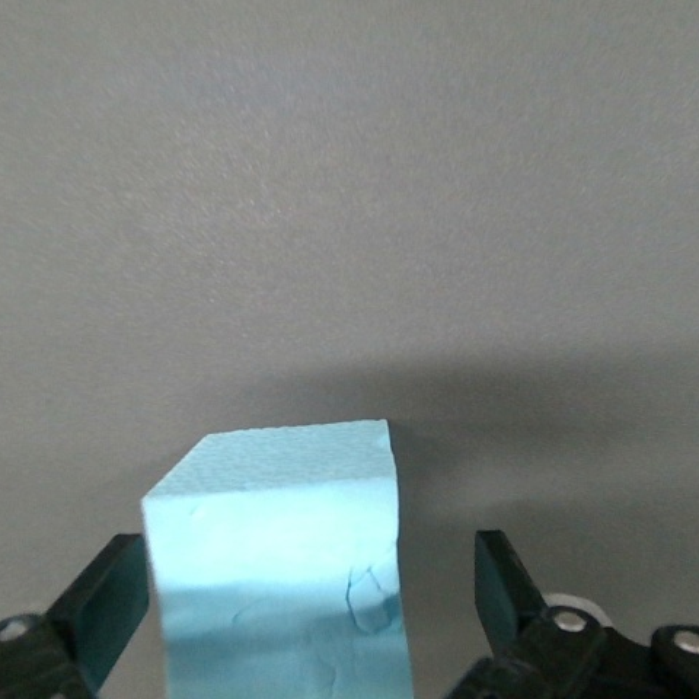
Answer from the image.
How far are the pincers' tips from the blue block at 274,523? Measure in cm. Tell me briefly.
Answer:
Measured at the fingertips, my distance to the blue block at 274,523 is 4.9 cm.
